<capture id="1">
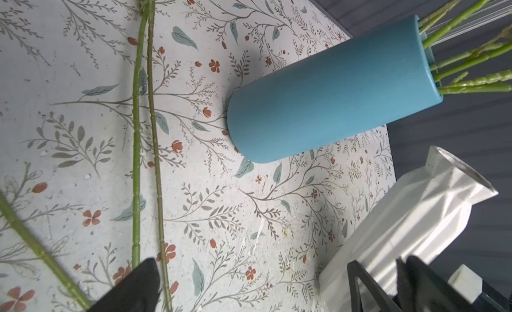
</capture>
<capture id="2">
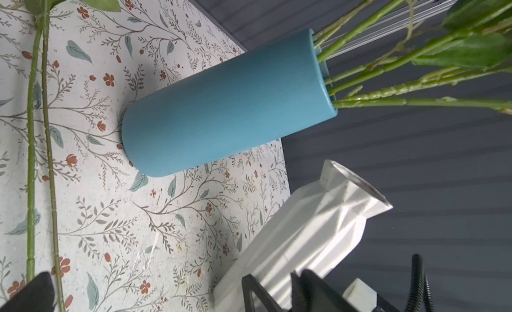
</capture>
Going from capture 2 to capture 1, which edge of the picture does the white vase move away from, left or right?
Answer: Left
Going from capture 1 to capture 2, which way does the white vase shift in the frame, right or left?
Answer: Left
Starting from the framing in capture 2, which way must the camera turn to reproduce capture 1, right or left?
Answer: Left
